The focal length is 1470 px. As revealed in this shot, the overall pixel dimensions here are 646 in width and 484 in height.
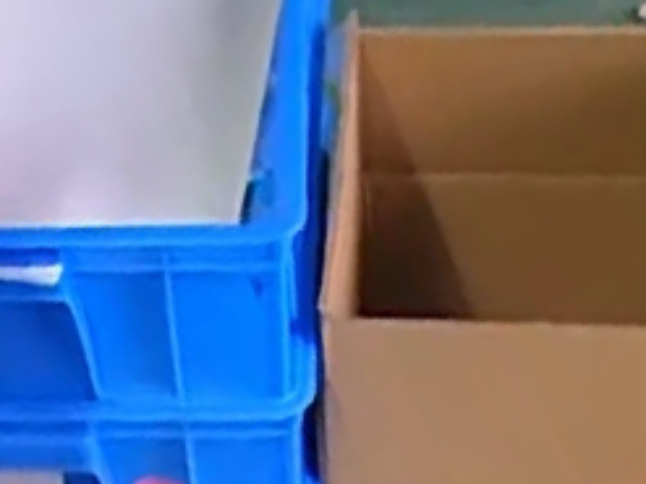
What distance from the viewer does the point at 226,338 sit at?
3.030ft

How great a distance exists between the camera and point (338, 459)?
1067 mm

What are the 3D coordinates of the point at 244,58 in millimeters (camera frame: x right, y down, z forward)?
(-71, -166, 1338)

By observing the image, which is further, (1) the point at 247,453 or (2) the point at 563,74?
(2) the point at 563,74

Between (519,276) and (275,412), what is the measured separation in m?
0.564

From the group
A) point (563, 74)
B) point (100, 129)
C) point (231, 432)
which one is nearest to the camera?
point (231, 432)

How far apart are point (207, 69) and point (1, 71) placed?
7.70 inches

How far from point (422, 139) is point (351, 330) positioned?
0.401 metres

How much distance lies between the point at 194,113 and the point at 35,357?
0.457 metres

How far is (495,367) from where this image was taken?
3.315 feet

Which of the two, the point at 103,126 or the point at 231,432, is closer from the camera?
the point at 231,432

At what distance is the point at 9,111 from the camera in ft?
4.024

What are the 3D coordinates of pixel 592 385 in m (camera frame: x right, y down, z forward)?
(0.182, 0.097, 1.000)

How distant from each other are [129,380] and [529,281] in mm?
625

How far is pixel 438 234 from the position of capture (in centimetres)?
151.4

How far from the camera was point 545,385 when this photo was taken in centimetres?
100.6

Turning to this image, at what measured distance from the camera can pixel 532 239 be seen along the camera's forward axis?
145.5cm

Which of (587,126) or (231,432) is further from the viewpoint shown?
(587,126)

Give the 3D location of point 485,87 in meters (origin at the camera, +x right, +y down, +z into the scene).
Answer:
(0.150, -0.143, 1.385)

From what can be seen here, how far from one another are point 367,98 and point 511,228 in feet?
0.697

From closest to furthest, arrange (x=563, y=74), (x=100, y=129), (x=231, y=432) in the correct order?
(x=231, y=432) < (x=100, y=129) < (x=563, y=74)

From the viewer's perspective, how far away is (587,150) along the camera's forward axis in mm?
1439

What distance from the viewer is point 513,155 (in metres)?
1.425
